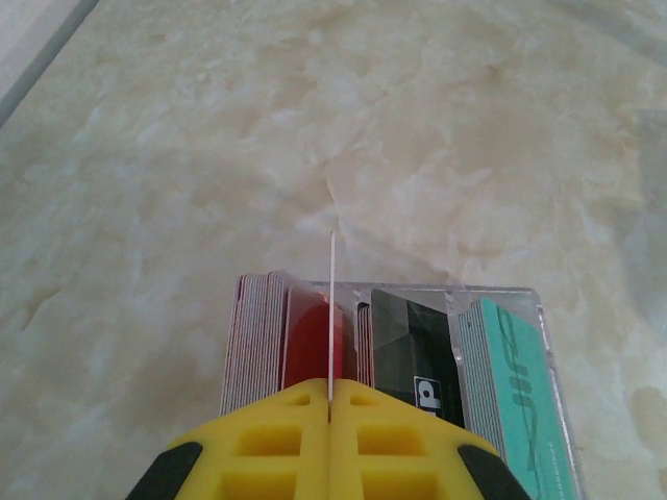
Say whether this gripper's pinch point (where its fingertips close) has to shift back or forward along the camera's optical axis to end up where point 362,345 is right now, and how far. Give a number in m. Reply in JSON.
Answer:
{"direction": "forward", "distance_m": 0.040}

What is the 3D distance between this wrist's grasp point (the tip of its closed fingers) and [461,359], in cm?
6.3

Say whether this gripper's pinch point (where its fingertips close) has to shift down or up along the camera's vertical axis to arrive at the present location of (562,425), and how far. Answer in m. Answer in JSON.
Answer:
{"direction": "down", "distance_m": 0.037}

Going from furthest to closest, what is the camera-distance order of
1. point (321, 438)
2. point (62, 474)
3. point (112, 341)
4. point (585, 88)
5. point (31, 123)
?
point (31, 123)
point (585, 88)
point (112, 341)
point (62, 474)
point (321, 438)

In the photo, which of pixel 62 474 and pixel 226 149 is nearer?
pixel 62 474

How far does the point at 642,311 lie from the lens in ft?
0.61

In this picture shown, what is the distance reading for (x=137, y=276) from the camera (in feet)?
0.75

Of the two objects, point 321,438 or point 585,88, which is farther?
point 585,88

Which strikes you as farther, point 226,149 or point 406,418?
point 226,149

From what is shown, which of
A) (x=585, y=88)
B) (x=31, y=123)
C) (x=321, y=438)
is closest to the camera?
(x=321, y=438)

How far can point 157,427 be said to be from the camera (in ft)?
0.62

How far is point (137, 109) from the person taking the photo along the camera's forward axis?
0.957ft

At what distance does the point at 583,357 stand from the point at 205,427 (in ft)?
0.57

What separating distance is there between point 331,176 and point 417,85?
0.09 metres

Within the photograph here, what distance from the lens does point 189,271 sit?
225 mm

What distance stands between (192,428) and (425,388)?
0.11 m

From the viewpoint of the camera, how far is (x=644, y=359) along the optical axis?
0.18 meters

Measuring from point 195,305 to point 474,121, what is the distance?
0.20m

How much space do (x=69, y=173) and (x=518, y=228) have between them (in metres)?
0.28

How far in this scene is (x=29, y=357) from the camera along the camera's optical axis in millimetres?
214

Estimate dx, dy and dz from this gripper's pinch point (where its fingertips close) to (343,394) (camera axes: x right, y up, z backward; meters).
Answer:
(0.003, 0.006, 0.011)

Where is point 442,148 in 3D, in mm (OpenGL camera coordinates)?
(68, 62, -242)

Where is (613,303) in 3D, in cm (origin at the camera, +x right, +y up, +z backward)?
(13.3, -2.3, -18.8)

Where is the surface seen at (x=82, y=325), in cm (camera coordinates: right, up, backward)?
(-13.1, -3.9, -21.8)

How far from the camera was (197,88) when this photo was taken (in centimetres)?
29.4

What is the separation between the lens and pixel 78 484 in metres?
0.18

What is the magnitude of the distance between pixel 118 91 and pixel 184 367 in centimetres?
22.3
